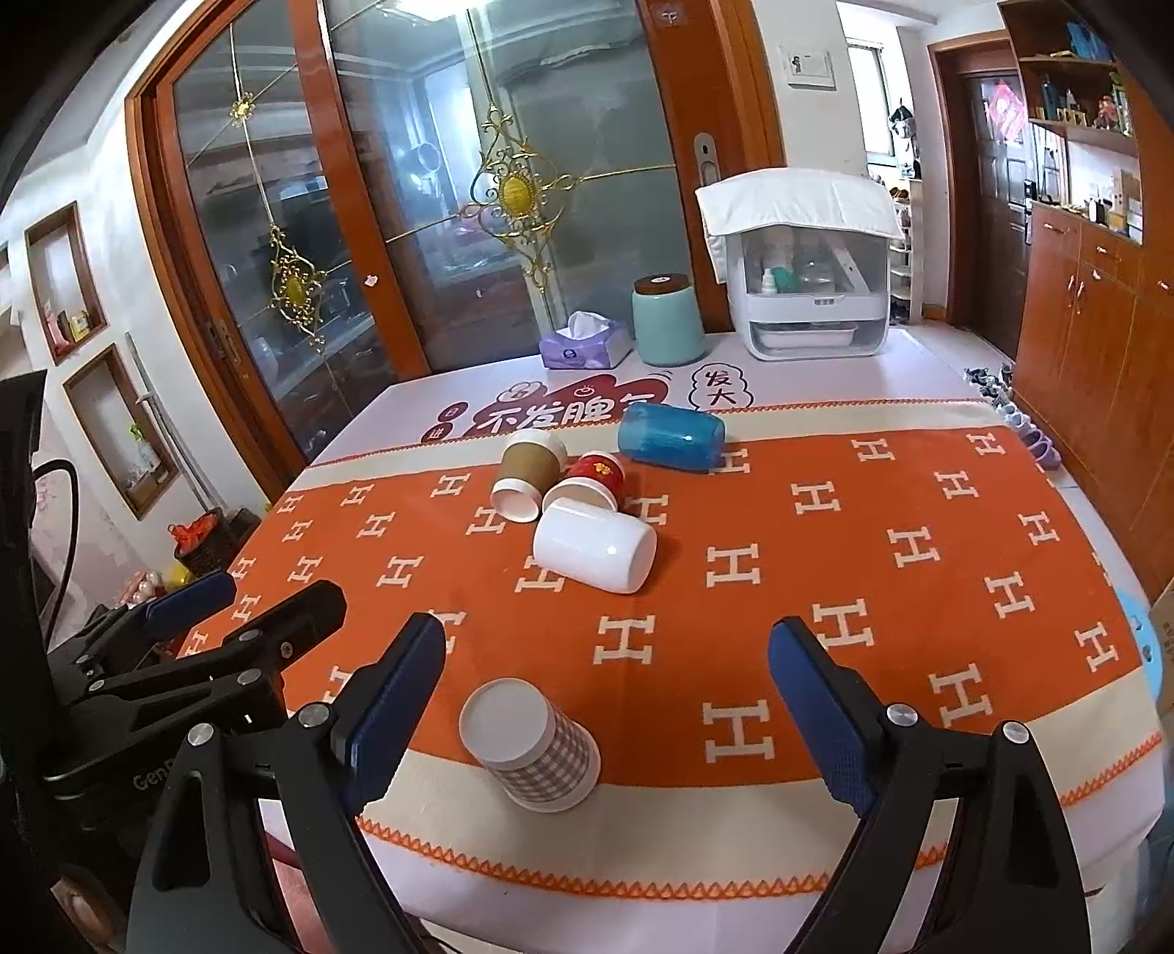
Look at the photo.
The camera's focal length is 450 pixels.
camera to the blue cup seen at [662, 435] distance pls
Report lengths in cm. 47.5cm
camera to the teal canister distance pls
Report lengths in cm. 65.2cm
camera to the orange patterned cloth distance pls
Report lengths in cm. 31.9cm
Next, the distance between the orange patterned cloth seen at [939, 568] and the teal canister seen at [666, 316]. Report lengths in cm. 52.3cm
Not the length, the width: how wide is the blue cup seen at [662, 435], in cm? 6.7cm
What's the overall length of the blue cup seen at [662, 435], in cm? 11.3cm
